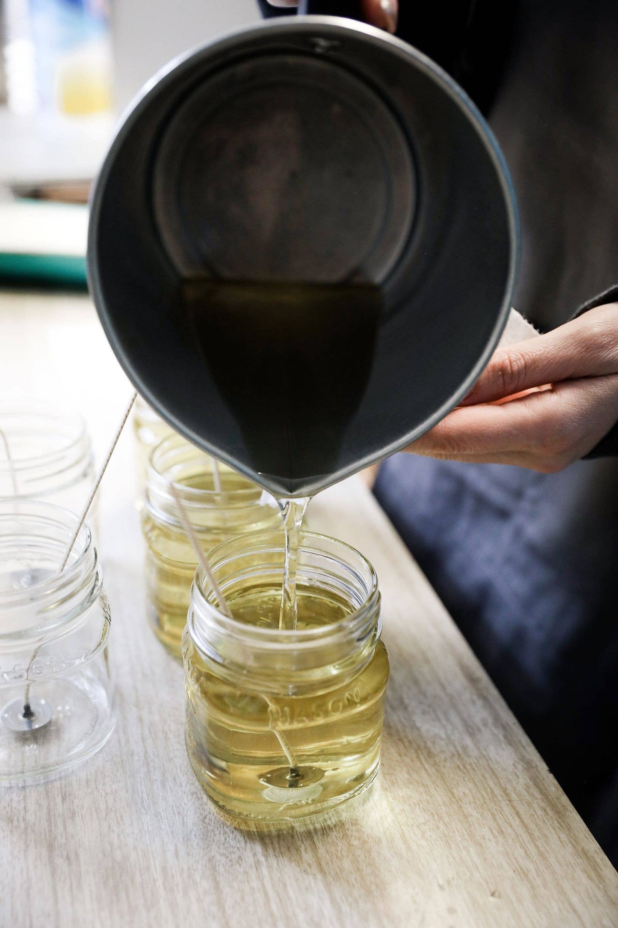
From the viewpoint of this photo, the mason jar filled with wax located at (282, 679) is 42.3 centimeters away.
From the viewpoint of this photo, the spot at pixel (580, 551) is 59.8 centimeters away.
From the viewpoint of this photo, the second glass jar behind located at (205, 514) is 52.8 centimeters away.
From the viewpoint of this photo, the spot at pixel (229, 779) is 43.7 centimeters away.
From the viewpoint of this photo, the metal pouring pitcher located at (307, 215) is 41.1 centimeters away.
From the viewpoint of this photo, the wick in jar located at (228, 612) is 42.9 centimeters away.
